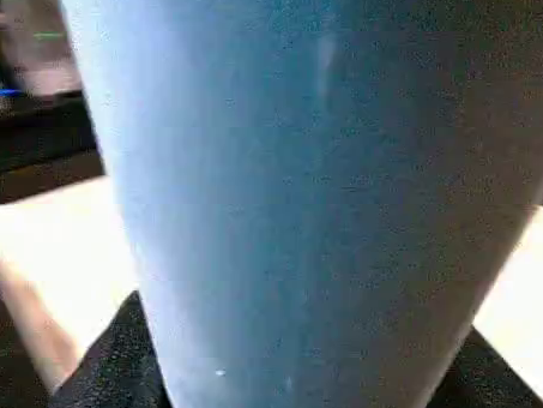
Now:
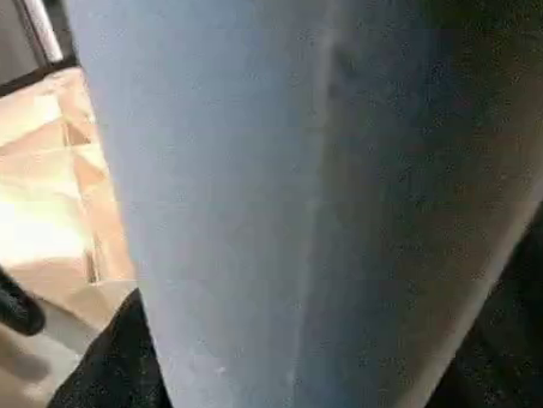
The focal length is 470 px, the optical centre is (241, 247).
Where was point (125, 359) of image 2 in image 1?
on the gripper
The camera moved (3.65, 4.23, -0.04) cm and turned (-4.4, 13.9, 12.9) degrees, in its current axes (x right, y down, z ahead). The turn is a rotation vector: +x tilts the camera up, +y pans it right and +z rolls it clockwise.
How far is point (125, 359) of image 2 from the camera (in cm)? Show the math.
In image 1: it moves with the camera, so can't triangulate
Depth by eye ≈ 8.3 cm
